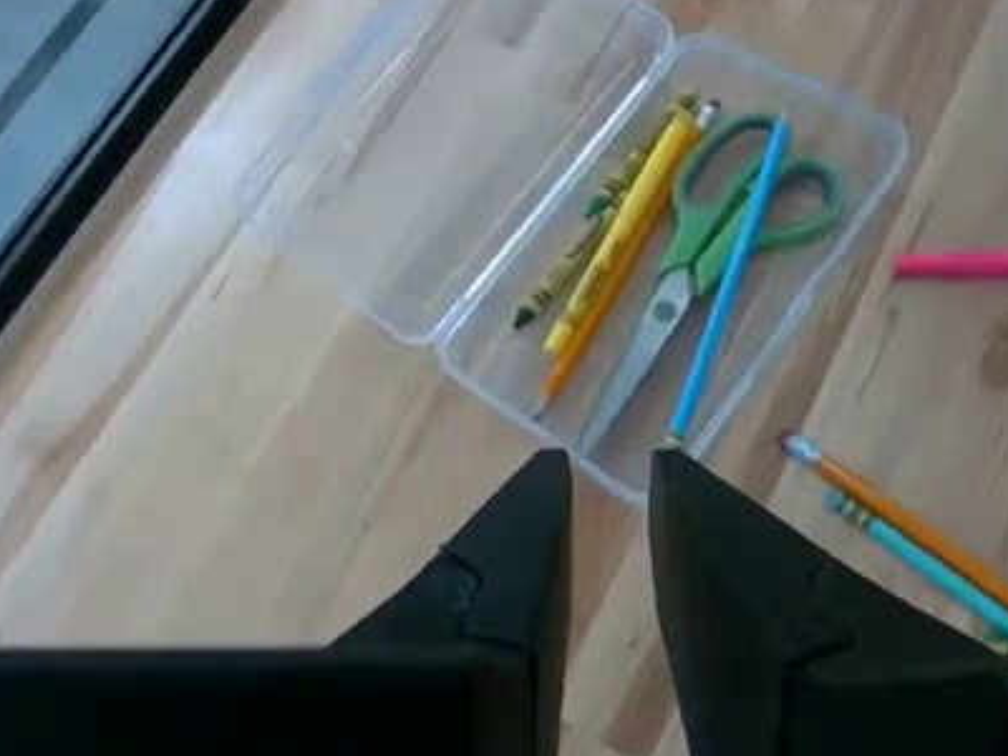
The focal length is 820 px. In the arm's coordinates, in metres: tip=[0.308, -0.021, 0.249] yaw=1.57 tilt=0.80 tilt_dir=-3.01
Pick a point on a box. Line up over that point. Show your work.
Box: pixel (492, 195)
Spot straight below the gripper: (655, 657)
Offset right in the image ≈ -0.072 m
Offset up in the image ≈ 0.229 m
Image right, in the arm's axes = (cos(yaw), sin(yaw)) = (cos(1.57), sin(1.57)) = (0.001, 1.000)
Image up, in the arm's axes = (-sin(yaw), cos(yaw)) = (-1.000, 0.001)
Move = offset right × image right + offset up × image up = -0.072 × (0.001, 1.000) + 0.229 × (-1.000, 0.001) = (-0.229, -0.072) m
Goal = tip + move = (0.308, -0.021) + (-0.229, -0.072) = (0.079, -0.093) m
Distance to move = √((-0.229)² + (-0.072)²) = 0.240 m
Lined up before the move (within 0.02 m)? 0.240 ≥ 0.02, so no
